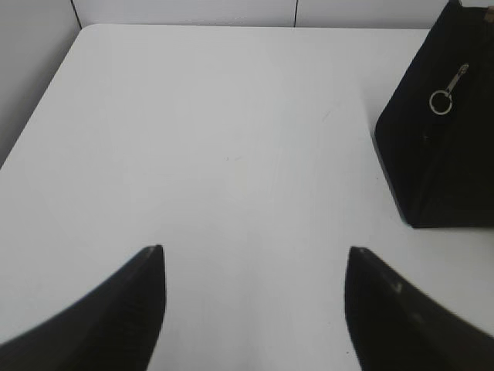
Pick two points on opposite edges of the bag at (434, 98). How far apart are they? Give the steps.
True span ~ 19.5 cm
Edge pixels: (434, 25), (434, 226)
Apparent span = 226 - 25 = 201 px
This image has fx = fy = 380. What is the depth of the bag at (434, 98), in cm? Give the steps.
Depth = focal length * true span / apparent span = 380 * 19.5 / 201 = 36.9 cm
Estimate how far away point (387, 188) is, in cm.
41.9
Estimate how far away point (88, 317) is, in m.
0.079
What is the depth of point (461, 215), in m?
0.377
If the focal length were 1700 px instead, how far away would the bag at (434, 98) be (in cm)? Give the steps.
Depth = focal length * true span / apparent span = 1700 * 19.5 / 201 = 164.9 cm
